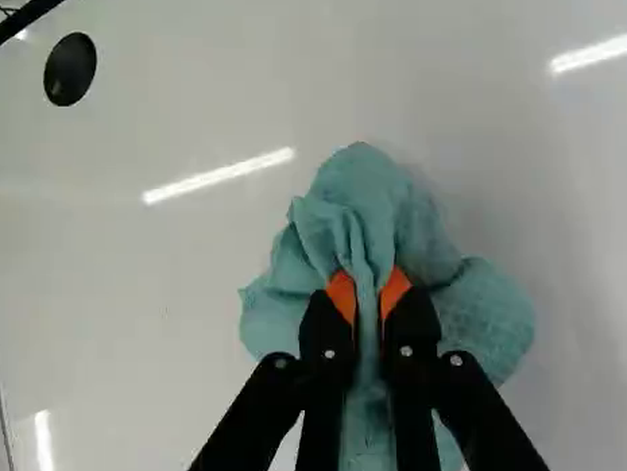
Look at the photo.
how far the surface at (37, 170) from the towel located at (375, 190)
=> I'd say 18in.
Quick one: depth of the surface at (92, 163)?
=> Depth: 16in.
Report the depth value at the surface at (389, 367).
=> 5in from the camera.
Check: the surface at (585, 244) nearer than 5in to camera?
=> no
distance camera the towel located at (375, 190)
=> 6in from the camera.
What's the camera-distance offset of the surface at (275, 181) beyond the surface at (538, 432)?
=> by 4in
